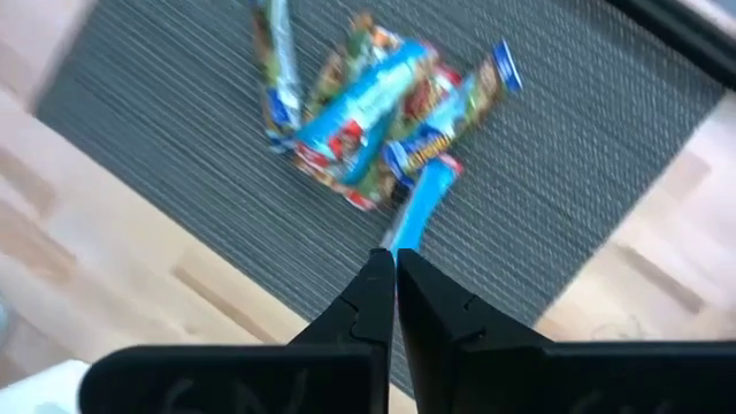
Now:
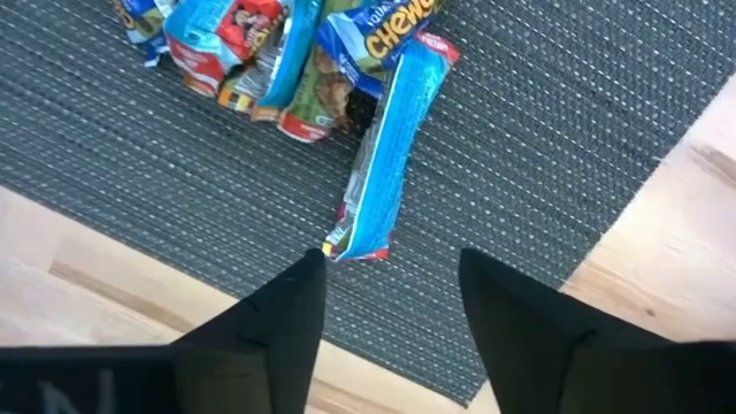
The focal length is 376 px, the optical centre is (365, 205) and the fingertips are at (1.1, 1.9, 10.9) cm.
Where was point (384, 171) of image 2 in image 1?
[409, 232]
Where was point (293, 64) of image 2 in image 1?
[363, 163]
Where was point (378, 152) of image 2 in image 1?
[407, 220]
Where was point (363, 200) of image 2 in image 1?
[393, 247]
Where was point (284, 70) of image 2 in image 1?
[358, 166]
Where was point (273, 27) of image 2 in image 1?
[357, 143]
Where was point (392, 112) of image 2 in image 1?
[417, 196]
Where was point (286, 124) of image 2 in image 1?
[352, 197]
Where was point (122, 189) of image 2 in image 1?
[235, 223]
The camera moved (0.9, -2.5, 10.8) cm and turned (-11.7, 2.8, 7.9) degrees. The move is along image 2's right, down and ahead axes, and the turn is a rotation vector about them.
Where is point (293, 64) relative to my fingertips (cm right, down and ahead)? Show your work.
Same point in image 1: (363, 163)
Lens distortion: small
Corrected for the turn = (363, 163) rotated by (11.7, -2.8, -7.9) degrees = (333, 84)
Parallax in x = 333 - 293 = 40 px
Pixels from centre = 333 - 365 = -32 px
Depth = (focal length * move right - pixels from centre * move ahead) / parallax = (376 * 0.9 - (-32) * 10.8) / 40 = (338.4 - (-345.6)) / 40 = 684 / 40 = 17.1 cm
Right of the camera = (x - centre x) * depth / focal length = (293 - 365) * 17.1 / 376 = -3.3 cm
Down from the camera = (y - centre y) * depth / focal length = (64 - 205) * 17.1 / 376 = -6.4 cm
From the fingertips = (right, down, depth) - fingertips = (-3.3, -6.4, 17.1) - (1.1, 1.9, 10.9) = (-4.4, -8.3, 6.2) cm
Between the fingers? no
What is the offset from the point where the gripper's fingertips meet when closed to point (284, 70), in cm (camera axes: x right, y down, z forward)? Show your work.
Same point in image 1: (358, 166)
Lens distortion: small
Corrected for the turn = (358, 166) rotated by (11.7, -2.8, -7.9) degrees = (328, 88)
Parallax in x = 328 - 284 = 44 px
Pixels from centre = 328 - 365 = -37 px
Depth = (focal length * move right - pixels from centre * move ahead) / parallax = (376 * 0.9 - (-37) * 10.8) / 44 = (338.4 - (-399.6)) / 44 = 738 / 44 = 16.8 cm
Right of the camera = (x - centre x) * depth / focal length = (284 - 365) * 16.8 / 376 = -3.6 cm
Down from the camera = (y - centre y) * depth / focal length = (70 - 205) * 16.8 / 376 = -6.0 cm
From the fingertips = (right, down, depth) - fingertips = (-3.6, -6.0, 16.8) - (1.1, 1.9, 10.9) = (-4.7, -7.9, 5.9) cm
Between the fingers? no
